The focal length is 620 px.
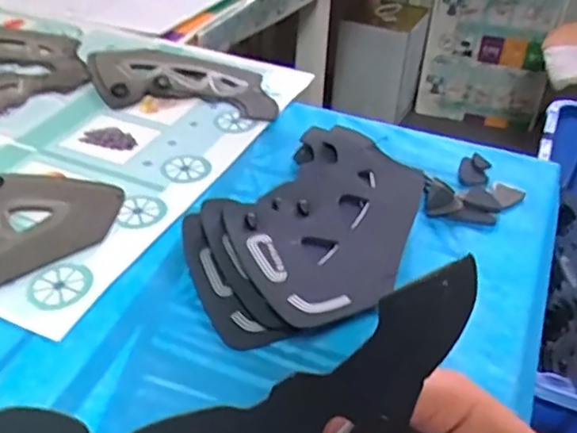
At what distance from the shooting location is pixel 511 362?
356 mm

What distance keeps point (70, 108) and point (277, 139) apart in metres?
0.202

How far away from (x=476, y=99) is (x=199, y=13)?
73.96 inches

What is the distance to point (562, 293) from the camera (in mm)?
848

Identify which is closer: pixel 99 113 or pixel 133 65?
pixel 99 113

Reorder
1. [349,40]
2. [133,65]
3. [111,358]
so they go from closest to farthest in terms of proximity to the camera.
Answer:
[111,358] < [133,65] < [349,40]

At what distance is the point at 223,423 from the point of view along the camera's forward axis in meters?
0.198

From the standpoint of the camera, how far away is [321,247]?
39.9 cm

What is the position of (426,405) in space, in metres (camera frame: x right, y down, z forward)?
(0.052, 0.071, 0.231)

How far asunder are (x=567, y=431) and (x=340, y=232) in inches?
14.21

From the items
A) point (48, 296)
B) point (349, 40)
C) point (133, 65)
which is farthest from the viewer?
point (349, 40)

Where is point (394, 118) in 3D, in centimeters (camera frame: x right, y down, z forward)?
(40.4, -37.4, 236.1)

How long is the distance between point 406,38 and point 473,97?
2.077 ft

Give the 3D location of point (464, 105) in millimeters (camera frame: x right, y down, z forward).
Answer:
(711, -446, 2493)

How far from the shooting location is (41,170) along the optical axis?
1.619 ft

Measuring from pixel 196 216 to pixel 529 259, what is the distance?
0.769ft

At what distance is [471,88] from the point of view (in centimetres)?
250.2

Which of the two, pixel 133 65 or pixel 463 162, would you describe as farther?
pixel 133 65

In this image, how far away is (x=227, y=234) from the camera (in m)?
0.408

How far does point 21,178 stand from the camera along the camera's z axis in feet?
1.566

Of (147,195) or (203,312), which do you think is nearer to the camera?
(203,312)

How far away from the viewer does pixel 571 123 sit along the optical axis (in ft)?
3.763

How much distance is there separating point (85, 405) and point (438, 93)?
92.13 inches
